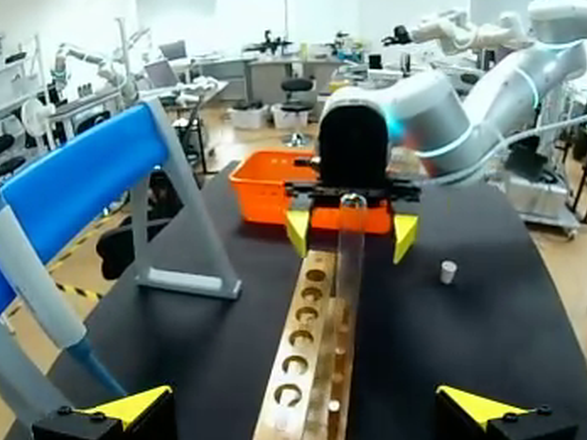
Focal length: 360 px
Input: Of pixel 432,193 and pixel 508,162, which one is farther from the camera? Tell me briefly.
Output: Checking pixel 508,162 against pixel 432,193, the farther from the camera turns out to be pixel 508,162.
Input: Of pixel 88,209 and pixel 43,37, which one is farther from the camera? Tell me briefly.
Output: Checking pixel 43,37 against pixel 88,209, the farther from the camera turns out to be pixel 43,37.
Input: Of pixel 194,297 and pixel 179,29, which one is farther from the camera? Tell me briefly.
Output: Checking pixel 179,29 against pixel 194,297, the farther from the camera turns out to be pixel 179,29.
